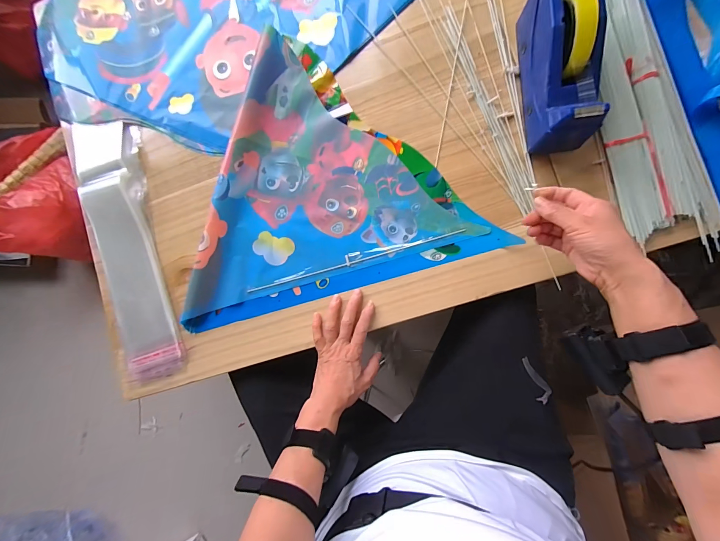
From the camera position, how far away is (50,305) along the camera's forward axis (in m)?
1.364

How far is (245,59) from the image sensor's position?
52.2 centimetres

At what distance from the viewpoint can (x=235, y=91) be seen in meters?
0.535

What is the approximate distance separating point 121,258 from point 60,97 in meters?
0.324

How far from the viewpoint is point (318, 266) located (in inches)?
20.22

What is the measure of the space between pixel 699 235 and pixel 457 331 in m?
0.340

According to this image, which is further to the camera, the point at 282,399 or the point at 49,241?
the point at 49,241

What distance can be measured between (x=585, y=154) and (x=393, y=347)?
2.340 feet

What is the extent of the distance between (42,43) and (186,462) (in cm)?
121.0

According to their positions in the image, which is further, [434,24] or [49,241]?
[49,241]

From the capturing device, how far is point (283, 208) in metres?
0.522

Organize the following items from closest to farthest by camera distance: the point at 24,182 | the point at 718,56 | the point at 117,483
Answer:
the point at 718,56 < the point at 24,182 < the point at 117,483

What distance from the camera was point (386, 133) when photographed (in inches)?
19.72

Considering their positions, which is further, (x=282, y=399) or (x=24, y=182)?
(x=24, y=182)

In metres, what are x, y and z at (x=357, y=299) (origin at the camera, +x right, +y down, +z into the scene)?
(-0.004, 0.045, 0.487)

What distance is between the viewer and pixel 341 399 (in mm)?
439

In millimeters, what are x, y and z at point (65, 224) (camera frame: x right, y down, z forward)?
(-862, -136, 919)

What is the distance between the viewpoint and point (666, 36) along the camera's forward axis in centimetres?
44.5

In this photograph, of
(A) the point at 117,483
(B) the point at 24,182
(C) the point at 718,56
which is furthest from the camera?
(A) the point at 117,483

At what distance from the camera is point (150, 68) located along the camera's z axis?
0.545 meters

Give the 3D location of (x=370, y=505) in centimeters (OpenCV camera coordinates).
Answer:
(1.2, 27.8, 37.2)

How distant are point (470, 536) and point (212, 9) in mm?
804

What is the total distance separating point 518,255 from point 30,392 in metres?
1.901
